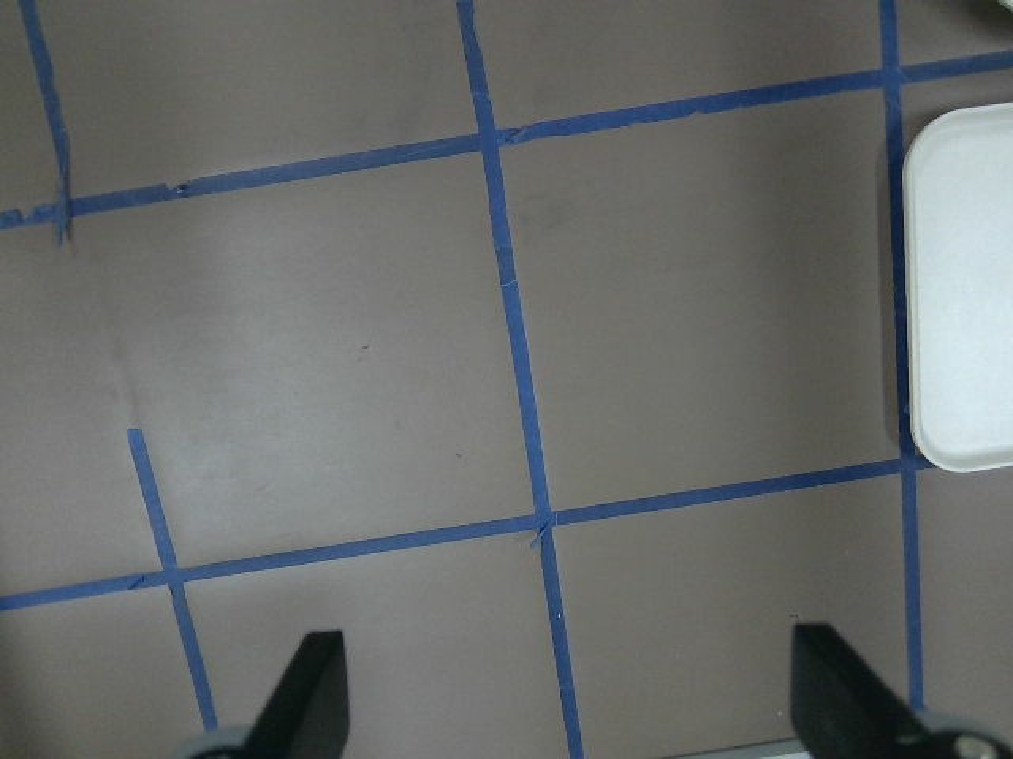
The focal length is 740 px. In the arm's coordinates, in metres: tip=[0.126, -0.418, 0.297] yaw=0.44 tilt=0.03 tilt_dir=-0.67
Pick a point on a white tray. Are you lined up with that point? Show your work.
White tray: pixel (958, 166)
Going straight down, the gripper lands at: (523, 403)
Gap right in the picture ~ 0.264 m
Gap up in the picture ~ 0.140 m
Picture right, in the arm's axes = (cos(yaw), sin(yaw)) = (cos(0.44), sin(0.44)) = (0.905, 0.426)
Picture up, in the arm's axes = (-sin(yaw), cos(yaw)) = (-0.426, 0.905)
Move = gap right * picture right + gap up * picture up = 0.264 * (0.905, 0.426) + 0.140 * (-0.426, 0.905) = (0.179, 0.239) m
New position = tip + move = (0.126, -0.418) + (0.179, 0.239) = (0.305, -0.179) m
Length of the move = sqrt(0.179**2 + 0.239**2) = 0.299 m
Lined up (within 0.02 m)? 0.299 >= 0.02, so no
